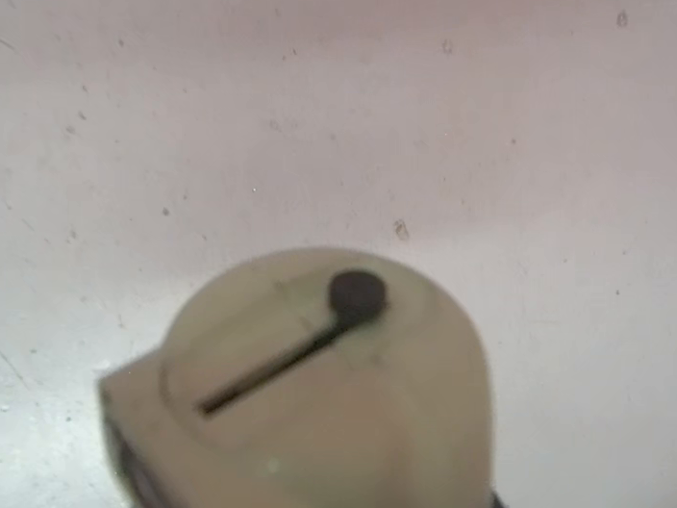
1. Please report the distance between the lens and the spot at (509,261). Tell me briefly.
The camera is separated from the spot at (509,261) by 272 mm.
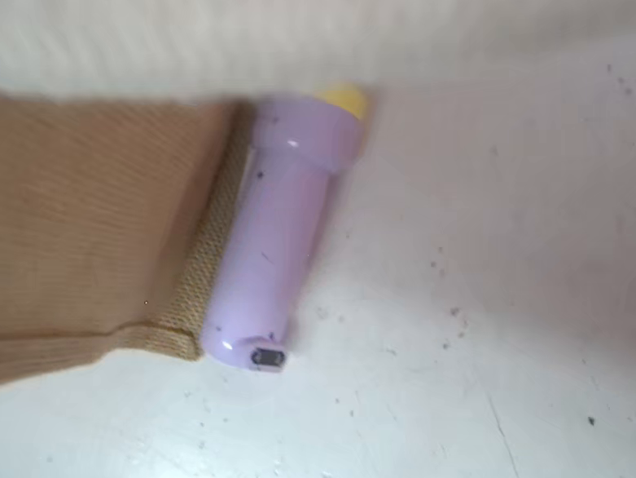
2. Please report the distance between the lens and the spot at (308,475). Tell me briefly.
The camera is separated from the spot at (308,475) by 252 mm.
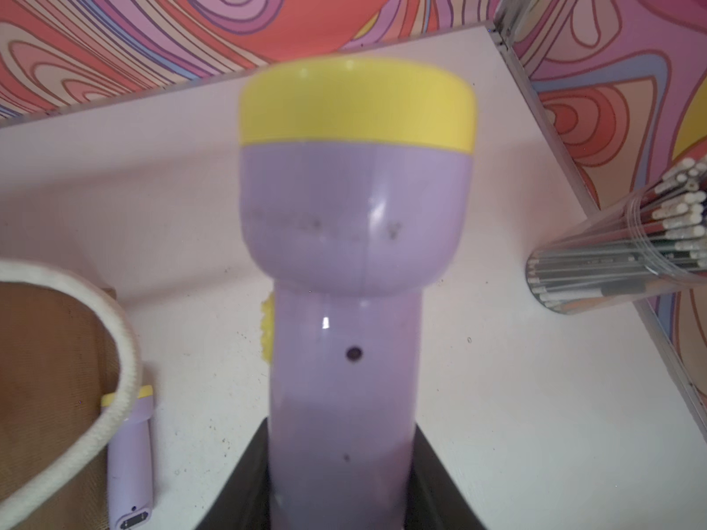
3. Please report the distance between the lens and the spot at (610,474). Tell me briefly.
The camera is separated from the spot at (610,474) by 330 mm.
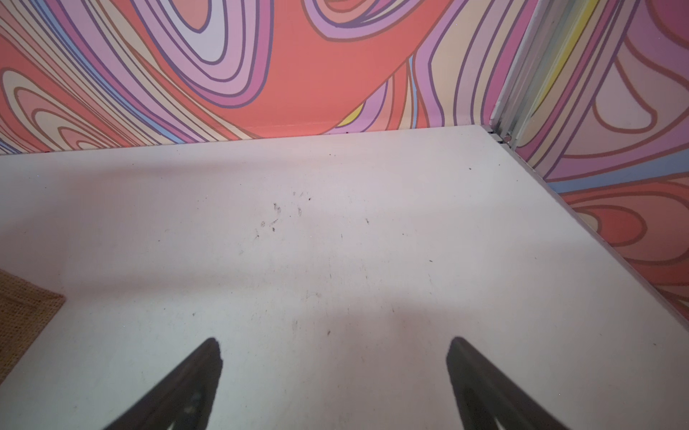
4. Please report the distance between the lens and the spot at (491,57). Tell me briefly.
The camera is separated from the spot at (491,57) by 358 mm.
